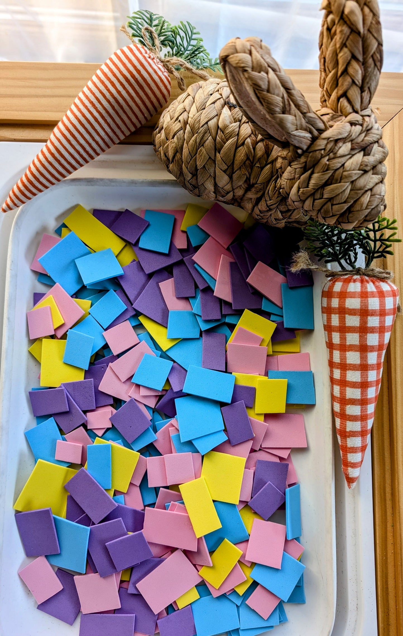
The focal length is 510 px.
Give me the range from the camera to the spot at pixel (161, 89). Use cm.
Close to 30.9 centimetres.
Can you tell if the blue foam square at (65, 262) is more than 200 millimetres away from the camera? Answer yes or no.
yes
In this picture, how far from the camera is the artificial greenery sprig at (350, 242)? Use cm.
Looks like 30.9 centimetres.
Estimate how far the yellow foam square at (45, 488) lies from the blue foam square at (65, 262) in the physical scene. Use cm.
14.7 centimetres
